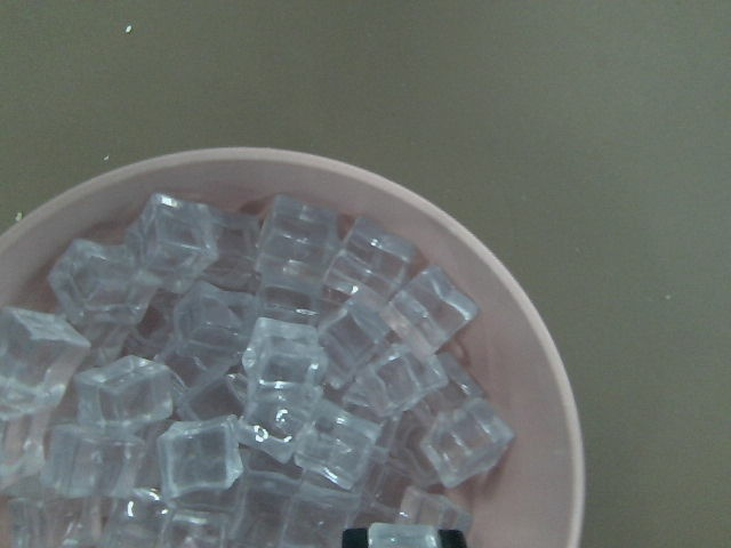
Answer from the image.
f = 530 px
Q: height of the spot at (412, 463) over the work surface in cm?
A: approx. 4.5 centimeters
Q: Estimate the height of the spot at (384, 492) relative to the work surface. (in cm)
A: approx. 4.6 centimeters
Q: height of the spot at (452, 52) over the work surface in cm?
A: approx. 0.0 centimeters
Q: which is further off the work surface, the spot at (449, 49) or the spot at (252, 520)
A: the spot at (252, 520)
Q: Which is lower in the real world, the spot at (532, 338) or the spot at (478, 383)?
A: the spot at (478, 383)
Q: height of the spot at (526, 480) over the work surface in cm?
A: approx. 7.2 centimeters
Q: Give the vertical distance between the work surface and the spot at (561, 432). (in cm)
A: approx. 9.2 centimeters
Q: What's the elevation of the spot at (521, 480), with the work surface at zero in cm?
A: approx. 6.9 centimeters
